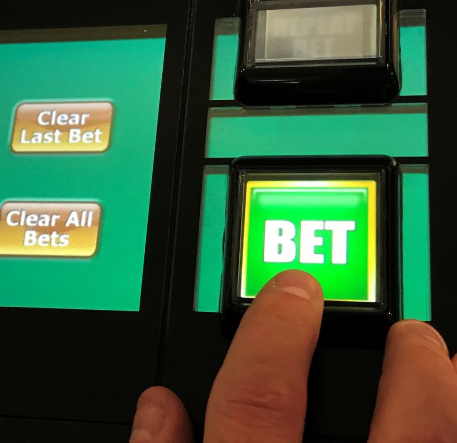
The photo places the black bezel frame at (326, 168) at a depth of 20 centimeters.
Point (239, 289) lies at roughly 20 centimeters from the camera.
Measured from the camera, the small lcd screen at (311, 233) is 20 centimeters away.
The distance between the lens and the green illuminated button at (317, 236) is 20 centimeters.
